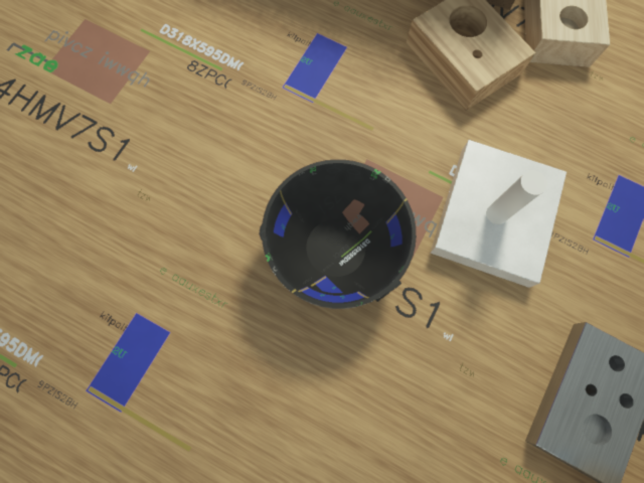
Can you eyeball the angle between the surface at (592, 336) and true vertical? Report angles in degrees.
90 degrees
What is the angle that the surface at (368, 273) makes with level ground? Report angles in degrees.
44 degrees
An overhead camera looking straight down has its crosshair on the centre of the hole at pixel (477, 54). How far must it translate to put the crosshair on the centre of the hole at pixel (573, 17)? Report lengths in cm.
9.2cm
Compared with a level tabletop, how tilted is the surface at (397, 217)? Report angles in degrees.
70 degrees
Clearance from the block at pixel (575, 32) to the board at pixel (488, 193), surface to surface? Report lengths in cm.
10.4cm
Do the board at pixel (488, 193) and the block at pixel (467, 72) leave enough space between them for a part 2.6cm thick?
yes
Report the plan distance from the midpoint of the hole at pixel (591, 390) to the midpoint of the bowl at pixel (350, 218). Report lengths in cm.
20.7cm
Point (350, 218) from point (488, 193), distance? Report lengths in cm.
10.9cm
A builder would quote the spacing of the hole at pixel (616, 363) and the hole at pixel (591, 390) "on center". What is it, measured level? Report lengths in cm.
2.8cm
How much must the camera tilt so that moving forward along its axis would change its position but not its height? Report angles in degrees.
75 degrees
